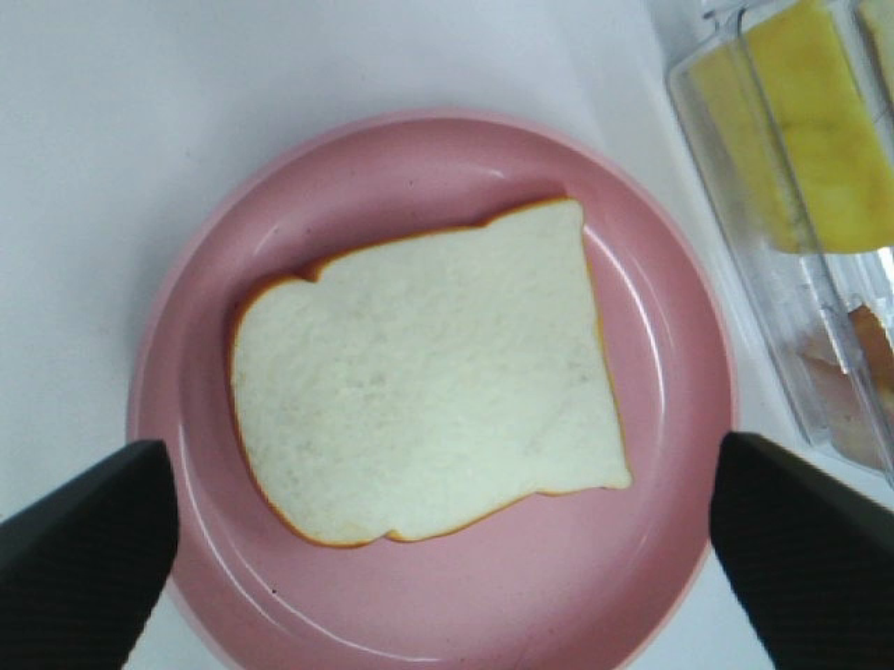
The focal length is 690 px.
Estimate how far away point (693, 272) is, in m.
0.256
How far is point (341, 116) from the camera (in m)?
0.251
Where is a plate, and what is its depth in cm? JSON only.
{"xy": [563, 582], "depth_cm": 26.9}
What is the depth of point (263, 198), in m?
0.222
